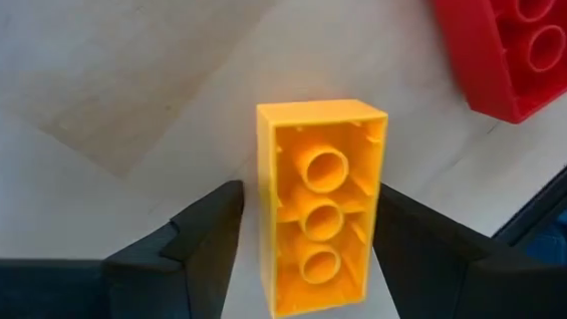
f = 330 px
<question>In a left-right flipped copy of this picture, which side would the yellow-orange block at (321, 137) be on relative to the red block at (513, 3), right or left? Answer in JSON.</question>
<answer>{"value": "right"}</answer>
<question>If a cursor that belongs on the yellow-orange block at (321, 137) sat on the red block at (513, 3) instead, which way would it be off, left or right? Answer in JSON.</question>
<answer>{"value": "right"}</answer>
